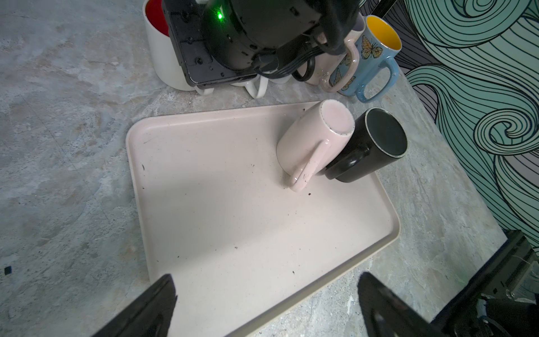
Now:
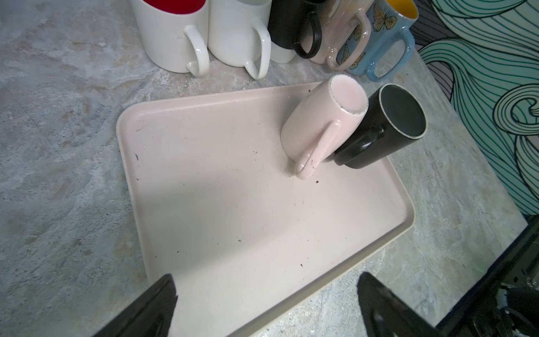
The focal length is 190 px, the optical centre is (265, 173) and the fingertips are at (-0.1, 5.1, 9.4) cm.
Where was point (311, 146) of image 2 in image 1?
[303, 162]
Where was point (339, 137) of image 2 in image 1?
[329, 154]
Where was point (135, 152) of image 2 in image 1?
[141, 162]
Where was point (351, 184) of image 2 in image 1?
[341, 197]
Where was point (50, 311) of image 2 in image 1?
[57, 310]
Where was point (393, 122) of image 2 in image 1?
[377, 142]
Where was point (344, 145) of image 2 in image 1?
[334, 160]
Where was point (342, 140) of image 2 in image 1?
[332, 156]
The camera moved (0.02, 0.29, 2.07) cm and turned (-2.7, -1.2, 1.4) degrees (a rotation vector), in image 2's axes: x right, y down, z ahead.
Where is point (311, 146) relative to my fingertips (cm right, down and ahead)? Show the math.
Match in image 1: (303, 162)
Lens distortion: small
Corrected for the turn = (303, 162) rotated by (2.7, 1.2, -1.4) degrees = (307, 152)
Disparity in y = 152 − 146 = 6 px, too small to triangulate
Depth by eye ≈ 23.8 cm
Right of the camera ≈ 5.7 cm
Down from the camera ≈ -3.1 cm
From the fingertips = (right, down, depth) − fingertips = (5.7, -3.1, 23.8) − (-0.1, 5.1, 9.4) = (5.8, -8.2, 14.4) cm
If I closed now, would that point be between the fingertips? no
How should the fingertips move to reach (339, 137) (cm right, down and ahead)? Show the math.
Match in image 1: (329, 154)
Lens distortion: small
Corrected for the turn = (329, 154) rotated by (2.7, 1.2, -1.4) degrees = (333, 143)
Disparity in x = 333 − 339 = -6 px, too small to triangulate
Depth by eye ≈ 22.0 cm
Right of the camera ≈ 8.6 cm
Down from the camera ≈ -3.9 cm
From the fingertips = (right, down, depth) − fingertips = (8.6, -3.9, 22.0) − (-0.1, 5.1, 9.4) = (8.7, -9.0, 12.6) cm
If I closed now, would that point be between the fingertips? no
